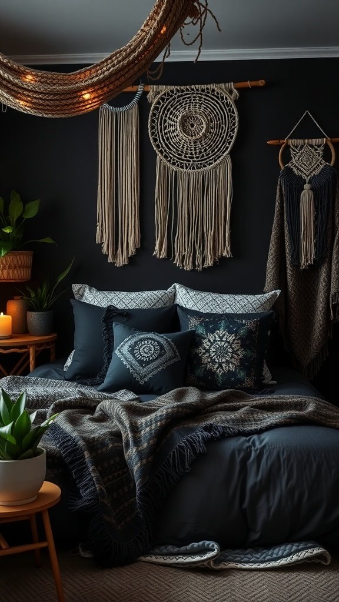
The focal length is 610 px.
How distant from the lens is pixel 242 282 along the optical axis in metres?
4.16

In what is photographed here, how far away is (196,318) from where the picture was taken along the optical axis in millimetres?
3531

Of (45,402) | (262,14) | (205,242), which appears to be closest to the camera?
(45,402)

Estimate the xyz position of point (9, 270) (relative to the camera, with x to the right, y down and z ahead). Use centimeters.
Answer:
(-105, -20, 399)

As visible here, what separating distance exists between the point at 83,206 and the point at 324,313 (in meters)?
1.81

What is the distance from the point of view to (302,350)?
4.00m

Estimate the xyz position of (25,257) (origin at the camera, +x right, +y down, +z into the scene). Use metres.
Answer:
(-0.96, -0.29, 4.07)

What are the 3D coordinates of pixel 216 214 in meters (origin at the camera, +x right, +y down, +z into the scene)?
(0.32, -0.59, 4.14)

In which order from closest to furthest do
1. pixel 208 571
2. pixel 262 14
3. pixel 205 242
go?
pixel 208 571
pixel 262 14
pixel 205 242

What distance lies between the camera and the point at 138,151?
4203mm

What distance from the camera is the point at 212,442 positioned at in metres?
2.47

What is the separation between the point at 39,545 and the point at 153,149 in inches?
115

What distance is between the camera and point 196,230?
4172 mm

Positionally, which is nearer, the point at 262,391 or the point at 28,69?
the point at 28,69

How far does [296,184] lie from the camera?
4012mm

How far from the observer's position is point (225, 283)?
418 cm

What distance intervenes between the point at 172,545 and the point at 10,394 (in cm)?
107

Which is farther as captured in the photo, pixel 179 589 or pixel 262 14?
pixel 262 14

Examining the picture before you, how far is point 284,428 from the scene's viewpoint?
2564 mm

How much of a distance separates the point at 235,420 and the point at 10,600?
1105 mm

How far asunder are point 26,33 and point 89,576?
3153 millimetres

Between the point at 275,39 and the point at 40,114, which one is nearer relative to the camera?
the point at 40,114

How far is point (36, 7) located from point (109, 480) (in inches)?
103
